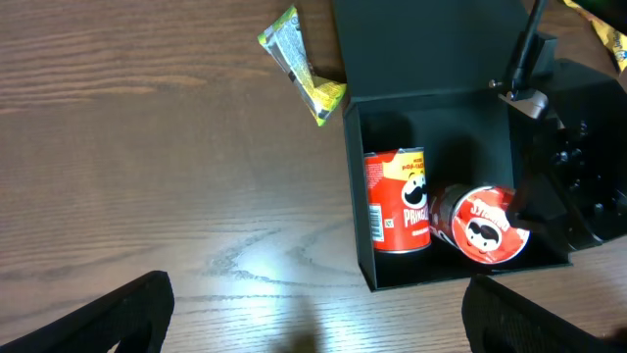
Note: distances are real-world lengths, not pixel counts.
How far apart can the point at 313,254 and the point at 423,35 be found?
10.36 inches

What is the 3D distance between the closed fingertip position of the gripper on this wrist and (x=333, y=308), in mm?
318

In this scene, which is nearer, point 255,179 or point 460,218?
point 460,218

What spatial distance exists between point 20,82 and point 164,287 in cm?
42.9

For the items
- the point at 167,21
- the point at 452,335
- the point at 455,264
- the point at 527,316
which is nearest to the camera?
the point at 527,316

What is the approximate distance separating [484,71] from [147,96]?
36.0cm

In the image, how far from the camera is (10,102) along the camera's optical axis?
366mm

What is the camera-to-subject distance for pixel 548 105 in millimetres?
203

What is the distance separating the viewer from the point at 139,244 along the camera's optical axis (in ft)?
1.239

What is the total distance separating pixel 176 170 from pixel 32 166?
169mm

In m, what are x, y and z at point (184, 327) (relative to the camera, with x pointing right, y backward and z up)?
(-0.159, -0.384, -0.183)

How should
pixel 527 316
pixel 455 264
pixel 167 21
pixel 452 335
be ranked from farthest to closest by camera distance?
pixel 452 335
pixel 167 21
pixel 455 264
pixel 527 316

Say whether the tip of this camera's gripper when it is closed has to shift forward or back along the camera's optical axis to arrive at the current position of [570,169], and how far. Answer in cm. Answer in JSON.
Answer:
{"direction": "forward", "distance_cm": 8.4}

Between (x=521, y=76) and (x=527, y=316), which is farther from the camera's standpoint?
(x=521, y=76)

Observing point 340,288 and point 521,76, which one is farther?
point 340,288

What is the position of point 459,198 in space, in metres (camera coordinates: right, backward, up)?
(0.128, -0.282, -0.019)

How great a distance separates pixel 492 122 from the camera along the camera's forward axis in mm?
377

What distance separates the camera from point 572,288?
1.283ft

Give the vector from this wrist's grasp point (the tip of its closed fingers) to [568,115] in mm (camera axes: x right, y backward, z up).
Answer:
(154, -96, 71)

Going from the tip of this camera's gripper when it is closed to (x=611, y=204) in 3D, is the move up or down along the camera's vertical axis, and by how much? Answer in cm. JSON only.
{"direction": "up", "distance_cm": 1.9}

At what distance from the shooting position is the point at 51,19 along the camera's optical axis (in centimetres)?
36.3

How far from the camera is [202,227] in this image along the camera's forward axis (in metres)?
0.378

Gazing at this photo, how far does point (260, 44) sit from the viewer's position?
0.369 metres

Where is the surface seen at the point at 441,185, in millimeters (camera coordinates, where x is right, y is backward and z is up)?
(142, -361, -10)

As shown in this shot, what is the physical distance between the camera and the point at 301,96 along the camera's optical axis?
1.221 feet

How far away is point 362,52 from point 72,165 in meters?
0.355

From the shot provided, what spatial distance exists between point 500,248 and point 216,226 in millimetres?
296
